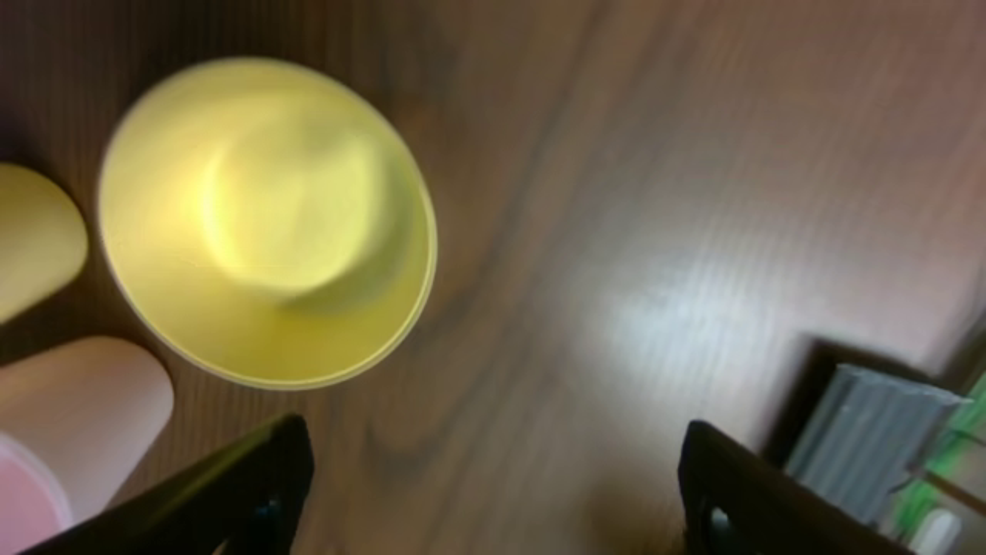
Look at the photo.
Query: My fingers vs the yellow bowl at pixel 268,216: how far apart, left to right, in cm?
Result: Left by 9.6 cm
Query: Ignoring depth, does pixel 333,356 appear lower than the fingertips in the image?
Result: No
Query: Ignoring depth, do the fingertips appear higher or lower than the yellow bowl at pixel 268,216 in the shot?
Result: Lower
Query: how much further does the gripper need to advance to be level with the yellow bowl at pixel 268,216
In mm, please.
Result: Approx. 135 mm
